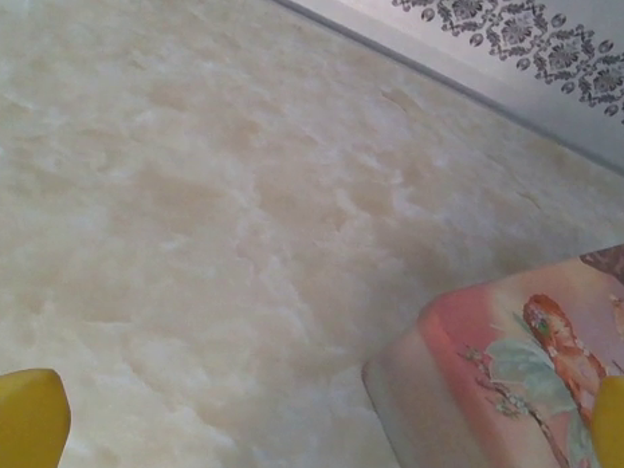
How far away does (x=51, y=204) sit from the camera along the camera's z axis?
0.310m

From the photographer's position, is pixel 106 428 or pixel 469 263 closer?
pixel 106 428

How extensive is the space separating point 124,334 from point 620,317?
0.283m

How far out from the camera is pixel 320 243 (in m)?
0.368

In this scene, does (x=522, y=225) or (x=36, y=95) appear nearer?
(x=36, y=95)

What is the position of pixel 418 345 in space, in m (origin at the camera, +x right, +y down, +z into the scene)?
(0.054, 0.056, 0.269)

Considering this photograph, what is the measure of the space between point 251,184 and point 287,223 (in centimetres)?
3.9

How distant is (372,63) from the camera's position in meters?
0.525

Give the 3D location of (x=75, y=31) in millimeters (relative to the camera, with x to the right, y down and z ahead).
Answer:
(-180, -154, 396)

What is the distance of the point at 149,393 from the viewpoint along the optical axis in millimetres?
272

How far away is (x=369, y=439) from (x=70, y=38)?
1.146 ft

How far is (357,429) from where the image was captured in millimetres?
302

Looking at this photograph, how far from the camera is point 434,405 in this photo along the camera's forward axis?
26.4 cm

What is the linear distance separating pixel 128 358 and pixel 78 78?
21.0 centimetres

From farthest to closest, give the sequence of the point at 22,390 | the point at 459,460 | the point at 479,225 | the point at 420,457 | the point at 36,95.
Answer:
the point at 479,225, the point at 36,95, the point at 420,457, the point at 459,460, the point at 22,390

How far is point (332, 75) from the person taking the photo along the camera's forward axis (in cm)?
48.7

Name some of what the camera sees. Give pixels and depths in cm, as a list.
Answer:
- pink box (549, 378): 25.9 cm

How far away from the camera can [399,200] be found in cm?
42.3
